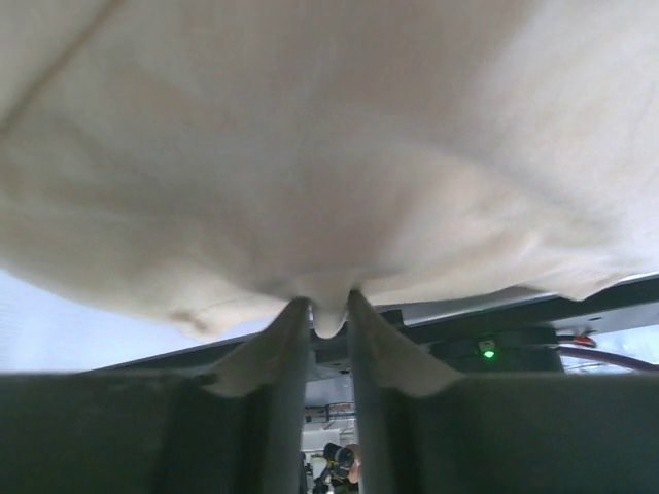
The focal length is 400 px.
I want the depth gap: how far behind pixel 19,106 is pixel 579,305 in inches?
Around 5 in.

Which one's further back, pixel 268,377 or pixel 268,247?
Pixel 268,247.

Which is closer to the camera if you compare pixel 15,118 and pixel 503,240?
Pixel 15,118.

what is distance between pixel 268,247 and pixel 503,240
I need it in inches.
Around 3 in.

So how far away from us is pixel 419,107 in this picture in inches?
Around 3 in.

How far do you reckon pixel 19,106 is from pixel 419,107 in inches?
Around 3 in.

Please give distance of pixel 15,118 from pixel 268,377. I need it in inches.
Around 3 in.

